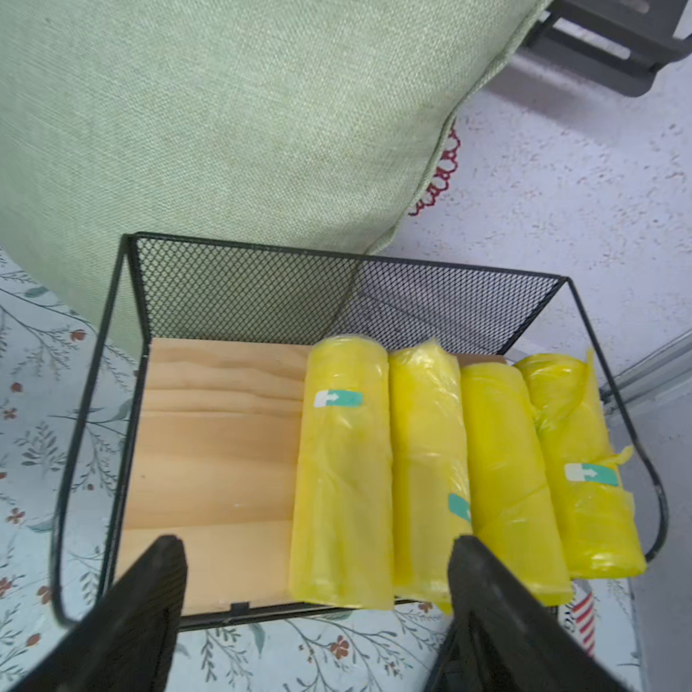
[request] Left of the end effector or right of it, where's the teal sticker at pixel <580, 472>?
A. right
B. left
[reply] A
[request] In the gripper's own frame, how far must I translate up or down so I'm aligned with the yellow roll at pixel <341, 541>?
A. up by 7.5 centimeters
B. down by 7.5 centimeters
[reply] B
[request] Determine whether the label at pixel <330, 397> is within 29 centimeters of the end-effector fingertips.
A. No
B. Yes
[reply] B
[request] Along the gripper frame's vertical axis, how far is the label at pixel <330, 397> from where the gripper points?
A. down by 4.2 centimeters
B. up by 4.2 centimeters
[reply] A
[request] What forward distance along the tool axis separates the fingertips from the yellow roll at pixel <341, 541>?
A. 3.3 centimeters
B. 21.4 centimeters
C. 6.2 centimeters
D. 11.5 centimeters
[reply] C
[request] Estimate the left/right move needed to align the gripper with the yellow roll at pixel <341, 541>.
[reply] right by 1.1 centimeters
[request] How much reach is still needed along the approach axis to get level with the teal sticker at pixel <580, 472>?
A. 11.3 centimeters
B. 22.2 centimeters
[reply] A
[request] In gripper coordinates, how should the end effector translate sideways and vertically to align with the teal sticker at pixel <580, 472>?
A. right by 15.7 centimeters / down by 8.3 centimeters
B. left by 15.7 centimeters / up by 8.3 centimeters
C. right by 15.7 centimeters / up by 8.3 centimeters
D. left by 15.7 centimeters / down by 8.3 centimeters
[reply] A
